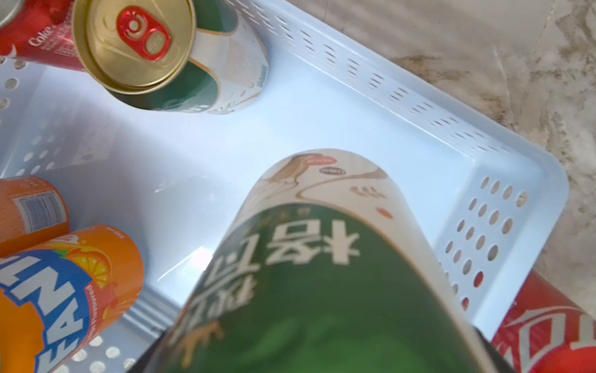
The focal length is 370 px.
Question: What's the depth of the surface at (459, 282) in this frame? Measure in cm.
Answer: 20.7 cm.

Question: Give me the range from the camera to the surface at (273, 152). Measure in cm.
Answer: 26.5 cm.

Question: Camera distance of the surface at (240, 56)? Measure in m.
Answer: 0.188 m.

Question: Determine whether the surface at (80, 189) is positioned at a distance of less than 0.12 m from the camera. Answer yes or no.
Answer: No.

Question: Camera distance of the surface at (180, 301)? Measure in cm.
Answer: 29.2 cm.

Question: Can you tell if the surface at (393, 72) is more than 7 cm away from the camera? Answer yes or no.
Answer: Yes.

